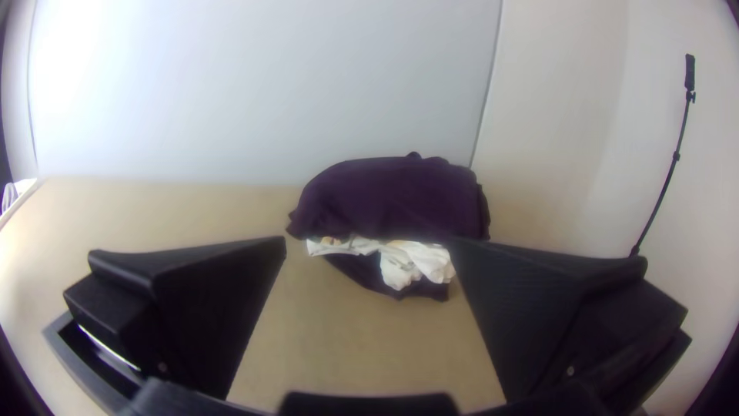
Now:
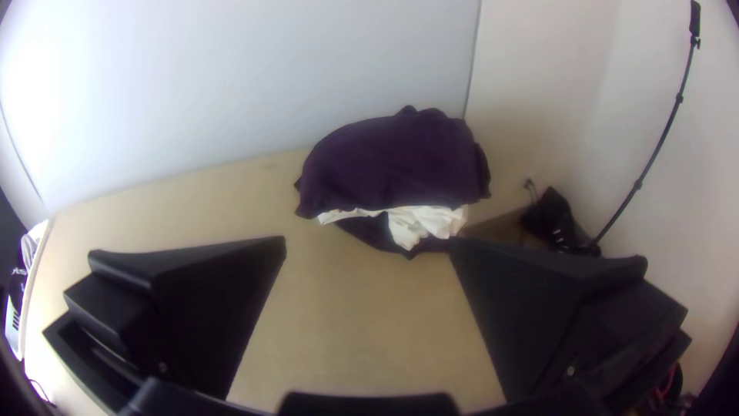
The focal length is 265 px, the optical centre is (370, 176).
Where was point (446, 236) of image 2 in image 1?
[439, 279]
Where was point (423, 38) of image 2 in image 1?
[433, 100]
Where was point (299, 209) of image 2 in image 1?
[291, 225]
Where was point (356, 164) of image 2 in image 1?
[357, 191]
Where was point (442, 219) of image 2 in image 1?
[437, 260]
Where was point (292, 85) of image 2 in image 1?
[302, 124]
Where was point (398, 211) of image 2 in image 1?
[392, 249]
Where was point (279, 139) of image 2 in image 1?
[280, 176]
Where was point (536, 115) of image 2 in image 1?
[533, 189]
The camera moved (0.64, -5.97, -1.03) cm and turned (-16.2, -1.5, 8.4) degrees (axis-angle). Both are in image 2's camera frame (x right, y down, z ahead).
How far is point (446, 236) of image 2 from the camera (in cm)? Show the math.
Match in image 1: (439, 279)
Lens distortion: too large to triangulate
Depth by eye ≈ 36.9 cm
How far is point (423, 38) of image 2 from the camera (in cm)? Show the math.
Match in image 1: (433, 100)
Lens distortion: too large to triangulate
Depth by eye ≈ 62.9 cm
